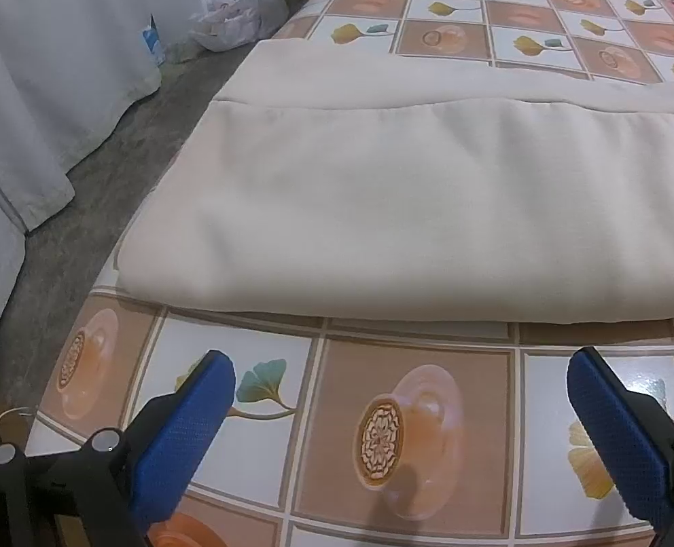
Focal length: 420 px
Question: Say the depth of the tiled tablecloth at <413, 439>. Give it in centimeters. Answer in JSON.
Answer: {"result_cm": 17.5}

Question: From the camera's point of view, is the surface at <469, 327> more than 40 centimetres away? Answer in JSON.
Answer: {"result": false}

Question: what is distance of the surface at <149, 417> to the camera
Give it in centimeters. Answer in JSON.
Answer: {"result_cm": 7.7}

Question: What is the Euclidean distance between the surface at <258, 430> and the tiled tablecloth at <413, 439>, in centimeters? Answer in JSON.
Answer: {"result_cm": 7.2}

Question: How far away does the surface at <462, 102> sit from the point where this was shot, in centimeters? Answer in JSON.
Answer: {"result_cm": 23.2}

